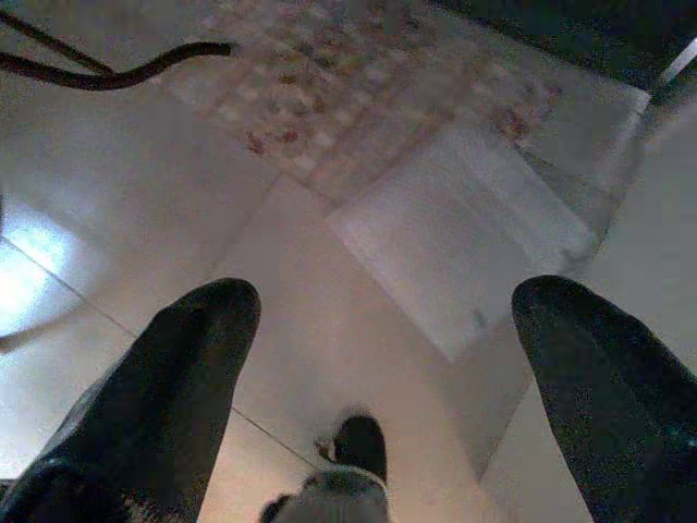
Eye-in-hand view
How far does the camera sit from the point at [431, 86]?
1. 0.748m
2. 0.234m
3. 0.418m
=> 1.
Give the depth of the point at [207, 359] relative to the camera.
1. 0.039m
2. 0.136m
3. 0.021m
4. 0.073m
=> 4.
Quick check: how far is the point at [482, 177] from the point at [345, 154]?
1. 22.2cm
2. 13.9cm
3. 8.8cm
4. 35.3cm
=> 1.
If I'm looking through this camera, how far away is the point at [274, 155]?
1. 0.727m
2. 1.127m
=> 1.
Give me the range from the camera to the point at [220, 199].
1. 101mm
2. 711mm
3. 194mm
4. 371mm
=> 2.
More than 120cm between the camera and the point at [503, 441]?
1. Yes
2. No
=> 2.
